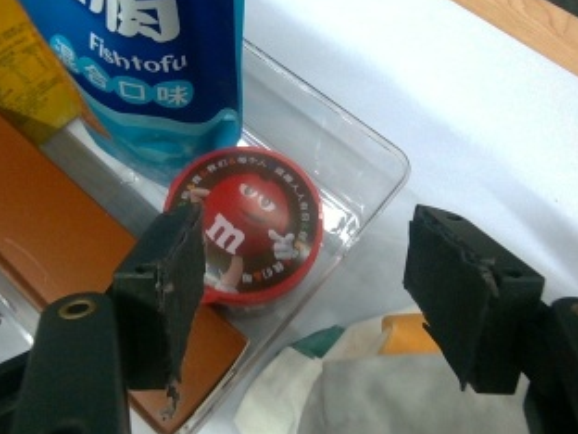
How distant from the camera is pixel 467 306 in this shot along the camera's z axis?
0.247 feet

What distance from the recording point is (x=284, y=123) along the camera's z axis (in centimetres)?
26.9

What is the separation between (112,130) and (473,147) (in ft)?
0.734

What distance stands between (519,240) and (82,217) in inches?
9.71

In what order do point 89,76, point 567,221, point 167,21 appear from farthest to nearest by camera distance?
point 567,221
point 89,76
point 167,21

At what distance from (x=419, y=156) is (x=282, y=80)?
0.348 ft

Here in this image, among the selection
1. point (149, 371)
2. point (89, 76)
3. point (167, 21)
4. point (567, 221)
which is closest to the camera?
point (149, 371)

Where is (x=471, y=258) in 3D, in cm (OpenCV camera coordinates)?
(3.3, 0.8, 7.6)

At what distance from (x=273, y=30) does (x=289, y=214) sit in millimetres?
189

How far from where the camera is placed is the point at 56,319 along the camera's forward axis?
2.37 inches

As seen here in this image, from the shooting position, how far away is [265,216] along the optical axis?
0.161 metres

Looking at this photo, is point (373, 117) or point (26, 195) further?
point (373, 117)

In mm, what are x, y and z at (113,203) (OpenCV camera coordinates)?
(-106, -8, 238)

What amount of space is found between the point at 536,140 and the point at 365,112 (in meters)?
0.116

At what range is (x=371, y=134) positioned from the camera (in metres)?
0.271

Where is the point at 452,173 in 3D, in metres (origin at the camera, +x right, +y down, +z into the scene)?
(0.105, -0.028, 0.266)

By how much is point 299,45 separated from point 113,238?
0.198 metres

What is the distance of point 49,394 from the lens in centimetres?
4.8

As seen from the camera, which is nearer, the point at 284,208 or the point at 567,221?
the point at 284,208

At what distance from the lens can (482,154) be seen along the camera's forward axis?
0.894 feet

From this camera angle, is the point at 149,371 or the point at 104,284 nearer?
the point at 149,371

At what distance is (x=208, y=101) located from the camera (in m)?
0.156

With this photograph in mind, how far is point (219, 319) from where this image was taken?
0.529 feet
